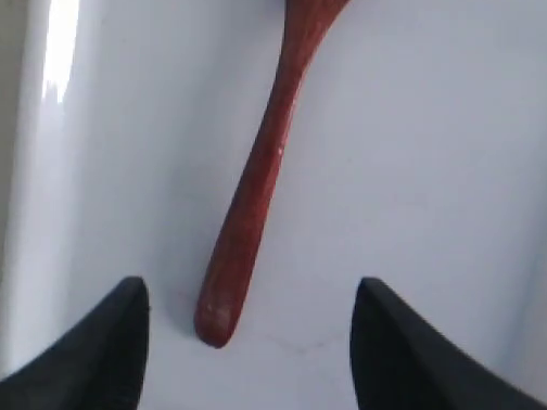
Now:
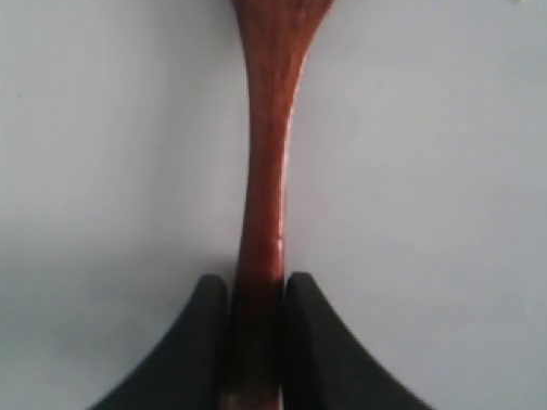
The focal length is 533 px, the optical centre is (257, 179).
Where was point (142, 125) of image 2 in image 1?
[203, 76]
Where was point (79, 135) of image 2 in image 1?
[157, 81]
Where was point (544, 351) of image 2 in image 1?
[481, 246]
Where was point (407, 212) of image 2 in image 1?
[390, 145]
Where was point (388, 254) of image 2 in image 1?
[375, 175]
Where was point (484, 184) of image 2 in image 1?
[446, 127]
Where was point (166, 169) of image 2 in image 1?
[219, 109]
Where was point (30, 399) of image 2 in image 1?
[117, 270]
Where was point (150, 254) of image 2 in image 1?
[205, 170]
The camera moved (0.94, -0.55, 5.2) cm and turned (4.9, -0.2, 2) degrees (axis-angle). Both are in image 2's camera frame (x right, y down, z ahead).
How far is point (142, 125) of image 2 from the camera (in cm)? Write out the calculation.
In image 1: (203, 76)
Lens distortion: small
Without the rotation = (203, 76) rotated by (-4.9, 0.2, -2) degrees = (203, 125)
Parallax in x = 203 - 142 = 61 px
Pixels from centre = 203 - 257 = -54 px
Depth = (focal length * move right - pixels from centre * move ahead) / parallax = (533 * 0.94 - (-54) * 5.2) / 61 = (501.02 - (-280.8)) / 61 = 781.82 / 61 = 12.8 cm
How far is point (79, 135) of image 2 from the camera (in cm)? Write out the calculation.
In image 1: (157, 81)
Lens distortion: small
Without the rotation = (157, 81) rotated by (-4.9, 0.2, -2) degrees = (158, 131)
Parallax in x = 158 - 79 = 79 px
Pixels from centre = 158 - 257 = -99 px
Depth = (focal length * move right - pixels from centre * move ahead) / parallax = (533 * 0.94 - (-99) * 5.2) / 79 = (501.02 - (-514.8)) / 79 = 1015.82 / 79 = 12.9 cm
